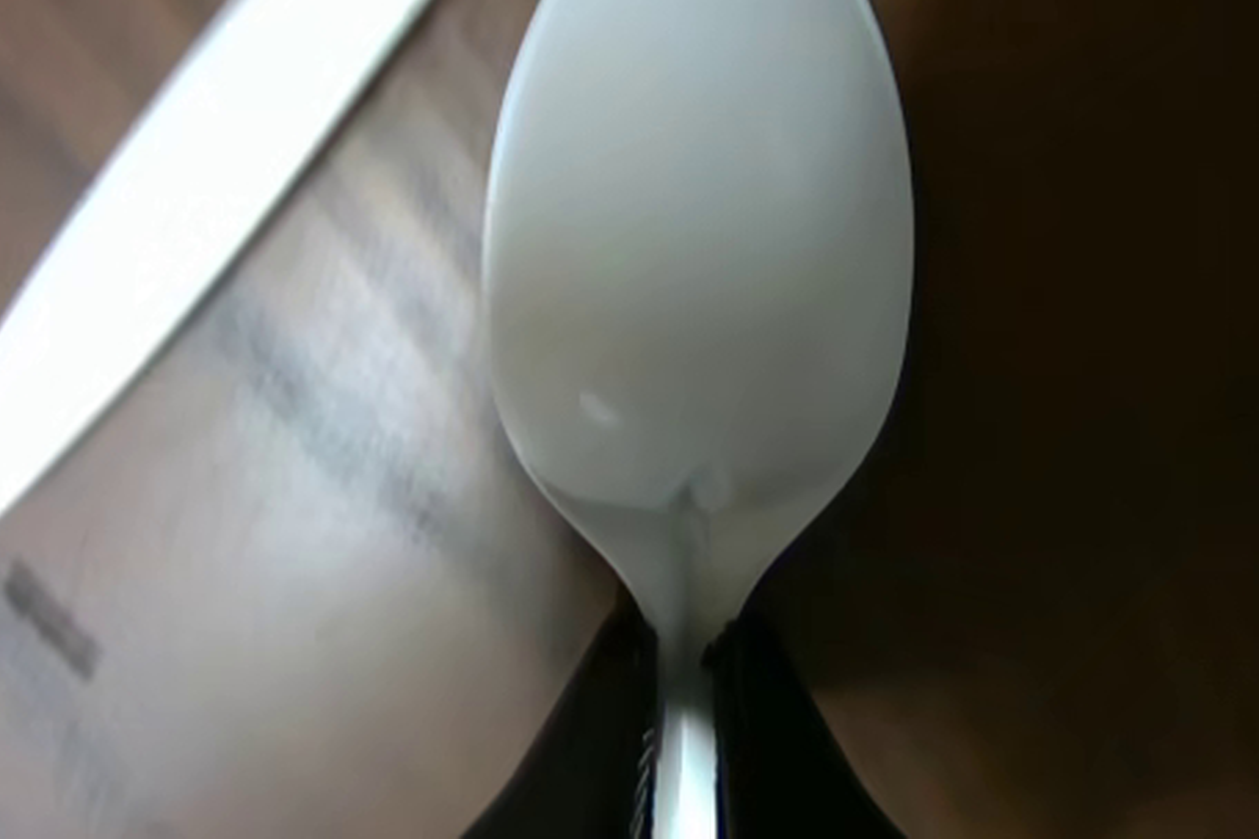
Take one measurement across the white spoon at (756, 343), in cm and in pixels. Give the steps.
Physical size: about 3.8 cm
Opposite edges: (492, 343), (904, 343)
Apparent size = 904 - 492 = 412 px
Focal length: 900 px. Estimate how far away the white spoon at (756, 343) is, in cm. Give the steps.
Depth = focal length * physical size / apparent size = 900 * 3.8 / 412 = 8.3 cm
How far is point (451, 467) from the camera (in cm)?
8.9
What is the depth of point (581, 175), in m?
0.076
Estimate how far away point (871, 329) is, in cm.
8.1
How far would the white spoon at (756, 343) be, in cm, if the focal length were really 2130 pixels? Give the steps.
Depth = focal length * physical size / apparent size = 2130 * 3.8 / 412 = 19.6 cm
